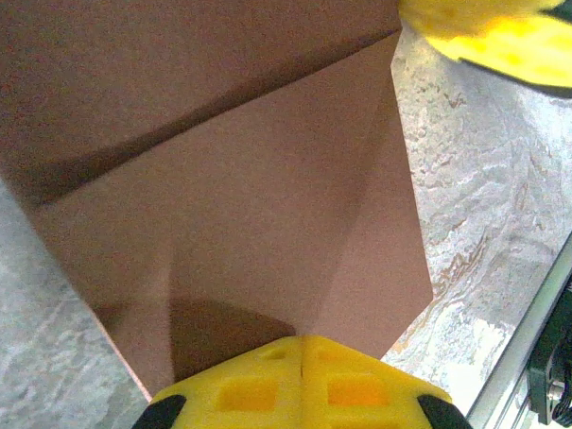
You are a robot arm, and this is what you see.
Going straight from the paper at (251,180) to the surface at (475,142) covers 10.9 centimetres.
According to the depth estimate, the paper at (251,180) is 7.9 centimetres from the camera.
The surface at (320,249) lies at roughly 9.5 centimetres from the camera.
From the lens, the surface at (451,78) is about 12.8 centimetres away.
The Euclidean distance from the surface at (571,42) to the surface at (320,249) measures 7.5 centimetres.
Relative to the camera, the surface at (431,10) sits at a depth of 9.2 centimetres.
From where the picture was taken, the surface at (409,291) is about 12.7 centimetres away.
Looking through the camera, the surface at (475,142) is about 14.6 centimetres away.
